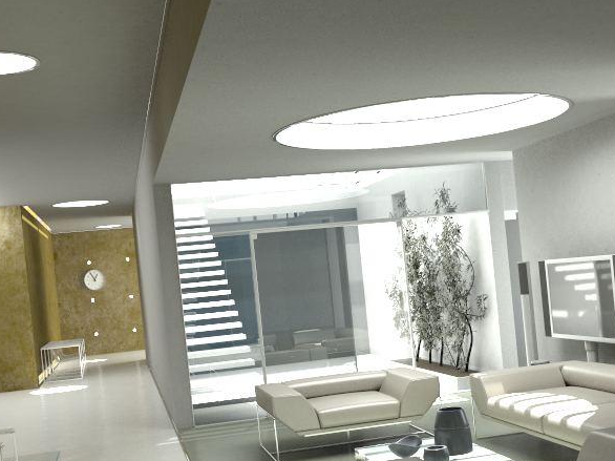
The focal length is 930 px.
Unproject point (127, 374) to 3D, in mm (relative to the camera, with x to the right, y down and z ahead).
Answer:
(-3444, 2757, 17838)

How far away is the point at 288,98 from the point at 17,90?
9.54 feet

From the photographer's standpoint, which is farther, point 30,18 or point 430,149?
point 430,149

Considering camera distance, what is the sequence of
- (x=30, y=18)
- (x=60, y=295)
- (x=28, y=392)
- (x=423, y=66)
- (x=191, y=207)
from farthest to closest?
1. (x=60, y=295)
2. (x=28, y=392)
3. (x=191, y=207)
4. (x=30, y=18)
5. (x=423, y=66)

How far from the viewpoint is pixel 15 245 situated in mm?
16864

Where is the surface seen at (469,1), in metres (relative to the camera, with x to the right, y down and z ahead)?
(0.73, -1.03, 4.24)

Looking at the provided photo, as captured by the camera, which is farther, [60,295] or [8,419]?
[60,295]

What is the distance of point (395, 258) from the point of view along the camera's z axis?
10783 millimetres

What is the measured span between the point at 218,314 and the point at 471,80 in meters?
5.14

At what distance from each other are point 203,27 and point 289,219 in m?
6.38

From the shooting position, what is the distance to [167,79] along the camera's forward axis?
668 centimetres

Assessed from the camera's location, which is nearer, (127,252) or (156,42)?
(156,42)

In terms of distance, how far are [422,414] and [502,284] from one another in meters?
3.55

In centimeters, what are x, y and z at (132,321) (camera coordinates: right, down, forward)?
(-466, 245, 2497)

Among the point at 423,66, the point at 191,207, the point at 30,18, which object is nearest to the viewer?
the point at 423,66

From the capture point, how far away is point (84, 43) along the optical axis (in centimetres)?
663

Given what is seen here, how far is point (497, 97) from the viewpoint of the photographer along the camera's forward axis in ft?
27.5

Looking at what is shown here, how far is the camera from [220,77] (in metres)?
5.32

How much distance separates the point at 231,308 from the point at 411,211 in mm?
2395

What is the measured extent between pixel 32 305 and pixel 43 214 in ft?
8.62

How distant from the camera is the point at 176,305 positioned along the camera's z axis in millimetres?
10297

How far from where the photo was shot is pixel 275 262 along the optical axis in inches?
414

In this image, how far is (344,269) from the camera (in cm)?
1065
